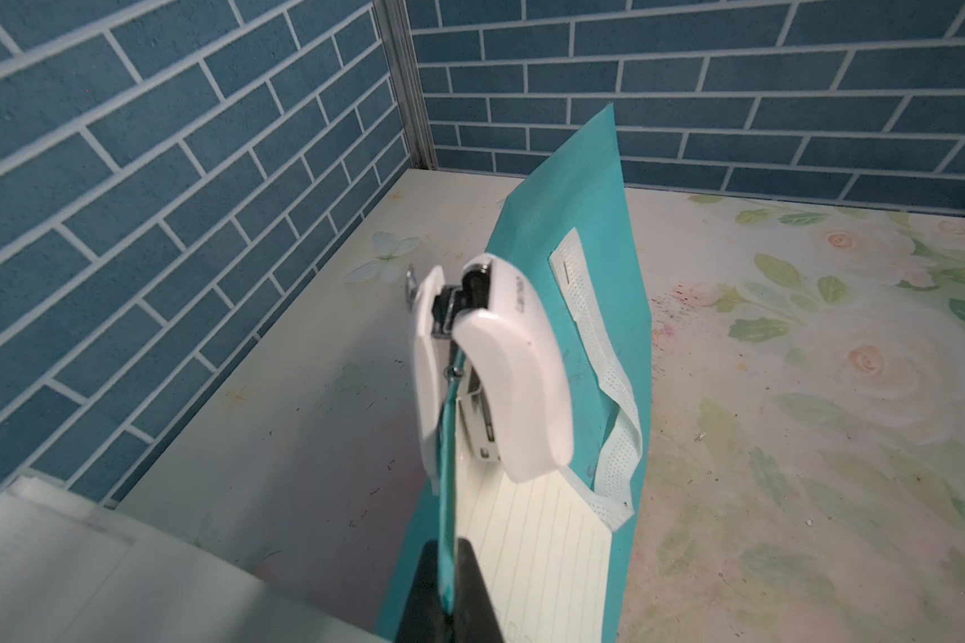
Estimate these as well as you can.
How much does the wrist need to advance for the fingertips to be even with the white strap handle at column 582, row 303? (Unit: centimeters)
12.1 cm.
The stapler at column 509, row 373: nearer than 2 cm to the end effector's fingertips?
No.
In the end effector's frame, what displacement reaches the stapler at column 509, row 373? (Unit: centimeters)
1.6 cm right; 3.6 cm up; 1.9 cm forward.
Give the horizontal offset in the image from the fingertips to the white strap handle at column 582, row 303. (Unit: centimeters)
7.2 cm right.
